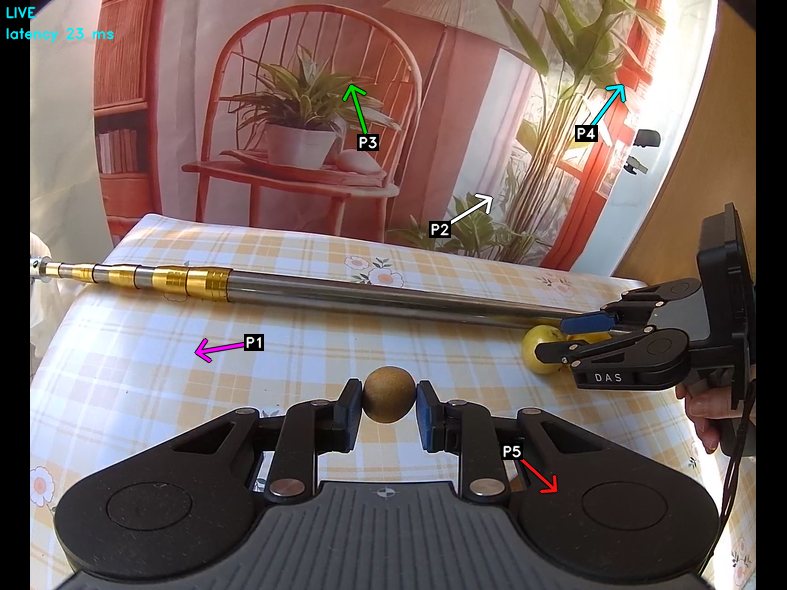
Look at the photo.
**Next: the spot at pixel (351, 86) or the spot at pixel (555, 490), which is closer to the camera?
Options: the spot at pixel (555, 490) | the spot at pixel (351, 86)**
the spot at pixel (555, 490)

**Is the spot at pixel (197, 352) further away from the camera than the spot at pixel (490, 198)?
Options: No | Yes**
No

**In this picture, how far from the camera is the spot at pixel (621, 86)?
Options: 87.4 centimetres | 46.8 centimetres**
46.8 centimetres

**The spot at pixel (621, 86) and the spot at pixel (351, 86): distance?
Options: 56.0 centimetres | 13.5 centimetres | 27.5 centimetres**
56.0 centimetres

